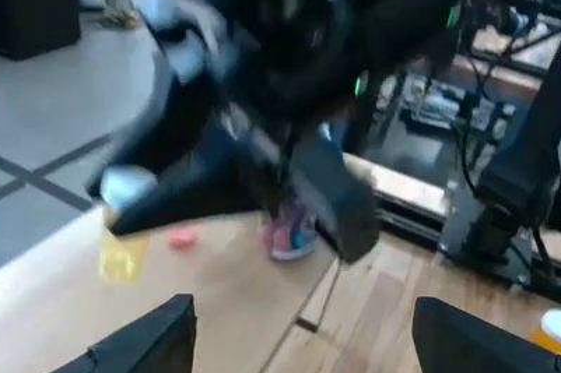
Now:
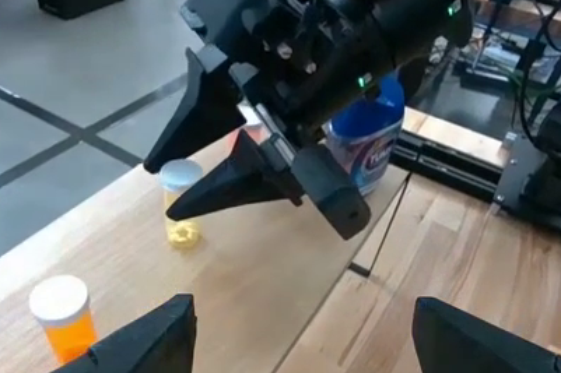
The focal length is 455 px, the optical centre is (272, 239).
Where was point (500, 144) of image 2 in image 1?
[442, 193]
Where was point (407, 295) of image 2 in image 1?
[358, 350]
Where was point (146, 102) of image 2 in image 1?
[99, 144]
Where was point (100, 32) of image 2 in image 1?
[52, 74]
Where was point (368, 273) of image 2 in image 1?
[316, 328]
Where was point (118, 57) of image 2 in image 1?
[70, 100]
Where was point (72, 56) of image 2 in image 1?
[21, 98]
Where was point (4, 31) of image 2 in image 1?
out of view
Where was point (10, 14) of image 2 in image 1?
out of view
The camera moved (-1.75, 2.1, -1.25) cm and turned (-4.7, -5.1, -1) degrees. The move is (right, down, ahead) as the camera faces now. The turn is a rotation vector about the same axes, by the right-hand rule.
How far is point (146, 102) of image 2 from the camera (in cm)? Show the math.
Match in image 1: (99, 144)
Lens distortion: small
Corrected for the turn = (99, 144) rotated by (4.7, 5.1, 1) degrees = (143, 105)
Shift in x = 143 - 146 = -3 px, too small to triangulate
Depth by eye ≈ 235.3 cm
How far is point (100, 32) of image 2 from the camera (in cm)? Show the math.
Match in image 1: (52, 74)
Lens distortion: small
Corrected for the turn = (52, 74) rotated by (4.7, 5.1, 1) degrees = (97, 34)
Shift in x = 97 - 100 = -3 px, too small to triangulate
Depth by eye ≈ 290.7 cm
